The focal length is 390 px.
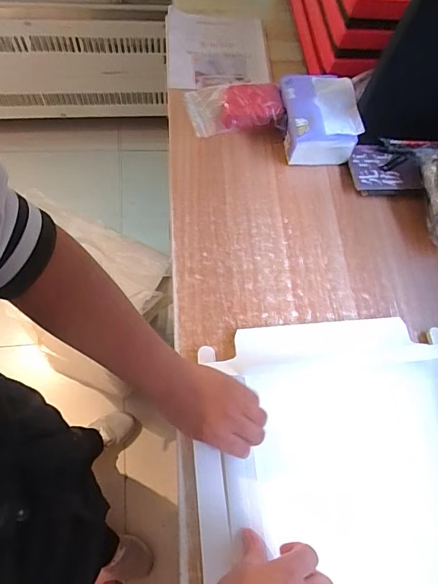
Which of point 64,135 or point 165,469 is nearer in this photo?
point 165,469

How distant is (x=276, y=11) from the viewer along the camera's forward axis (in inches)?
35.45

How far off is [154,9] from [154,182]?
1.822ft

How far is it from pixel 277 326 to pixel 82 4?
111.5cm

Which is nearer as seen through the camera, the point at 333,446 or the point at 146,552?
the point at 333,446

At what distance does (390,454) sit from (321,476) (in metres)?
0.089

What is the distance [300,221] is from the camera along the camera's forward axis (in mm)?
588

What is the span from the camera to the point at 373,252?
22.78 inches

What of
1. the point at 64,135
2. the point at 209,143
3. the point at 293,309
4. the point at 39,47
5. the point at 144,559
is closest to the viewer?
the point at 293,309

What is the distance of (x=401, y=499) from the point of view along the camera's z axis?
0.454m

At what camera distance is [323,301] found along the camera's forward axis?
54.1cm

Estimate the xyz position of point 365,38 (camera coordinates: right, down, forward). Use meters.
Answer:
(0.241, -0.419, 0.645)

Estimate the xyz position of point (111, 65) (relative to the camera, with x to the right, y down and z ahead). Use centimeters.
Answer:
(-35.4, -74.7, 129.0)

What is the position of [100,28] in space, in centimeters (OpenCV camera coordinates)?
(-35.1, -78.2, 116.0)

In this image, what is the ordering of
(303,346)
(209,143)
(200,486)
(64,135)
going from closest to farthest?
(200,486) → (303,346) → (209,143) → (64,135)

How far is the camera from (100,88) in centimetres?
137.6

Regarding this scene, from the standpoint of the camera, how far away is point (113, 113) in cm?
147.5

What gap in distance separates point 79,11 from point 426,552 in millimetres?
1410

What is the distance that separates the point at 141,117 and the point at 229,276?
1211 millimetres

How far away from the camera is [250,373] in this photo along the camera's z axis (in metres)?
0.449

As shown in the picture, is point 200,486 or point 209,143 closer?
point 200,486

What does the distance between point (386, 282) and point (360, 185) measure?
0.162 m

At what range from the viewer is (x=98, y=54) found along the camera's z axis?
123.4cm
